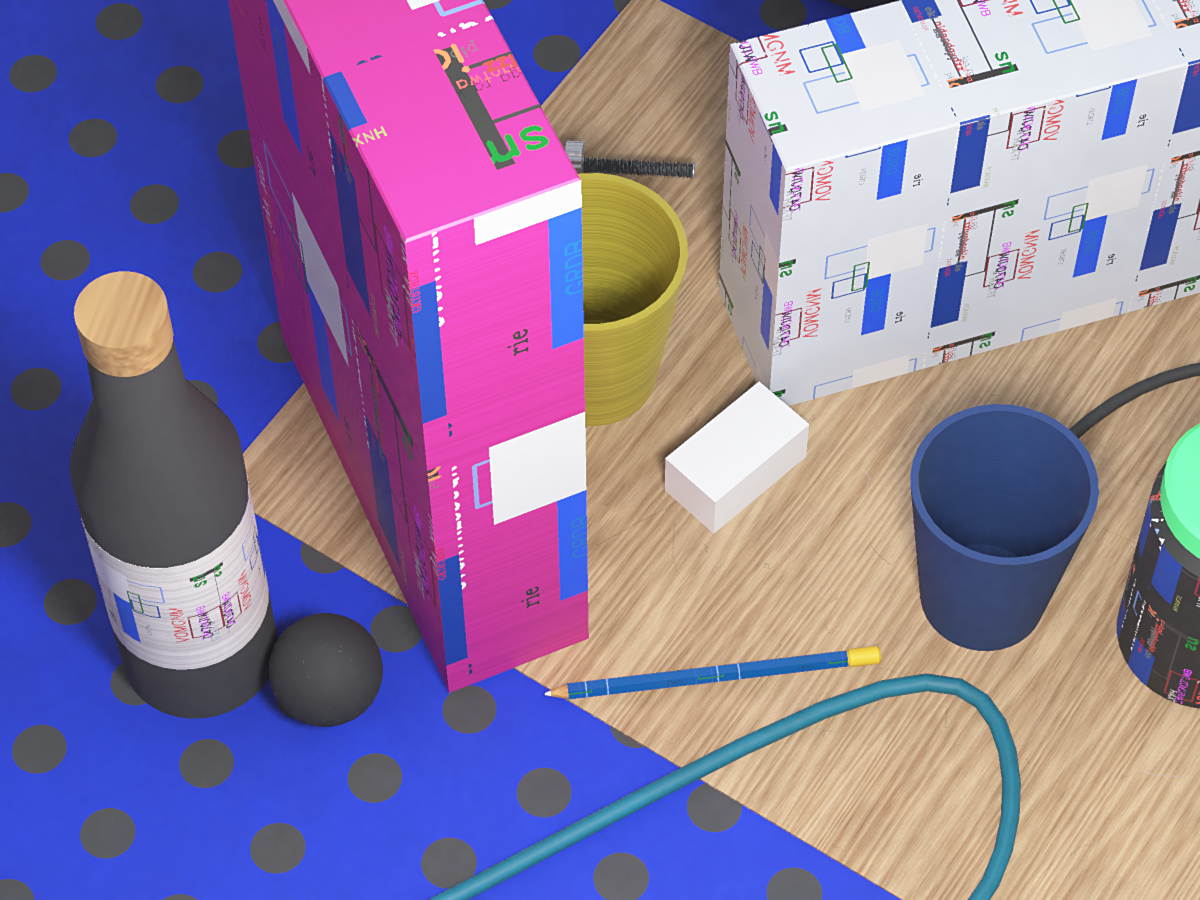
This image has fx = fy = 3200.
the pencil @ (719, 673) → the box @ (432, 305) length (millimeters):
268
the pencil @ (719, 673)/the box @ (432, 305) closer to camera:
box
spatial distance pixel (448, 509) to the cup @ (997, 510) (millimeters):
239
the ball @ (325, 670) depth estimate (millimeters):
1180
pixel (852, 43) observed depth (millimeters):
1178
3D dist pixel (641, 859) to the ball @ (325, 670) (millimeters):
136
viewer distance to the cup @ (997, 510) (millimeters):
1230
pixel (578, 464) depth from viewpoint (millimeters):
1120
